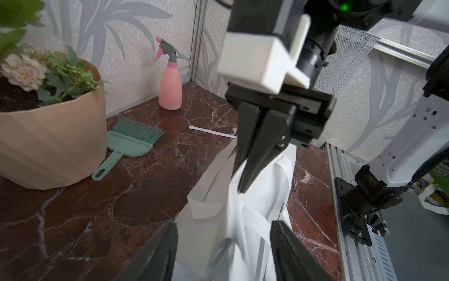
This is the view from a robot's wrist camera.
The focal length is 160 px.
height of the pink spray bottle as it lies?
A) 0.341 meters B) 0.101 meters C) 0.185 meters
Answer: C
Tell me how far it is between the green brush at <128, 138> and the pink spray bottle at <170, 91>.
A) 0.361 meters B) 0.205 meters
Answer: B
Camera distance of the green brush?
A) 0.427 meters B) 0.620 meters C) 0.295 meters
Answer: A
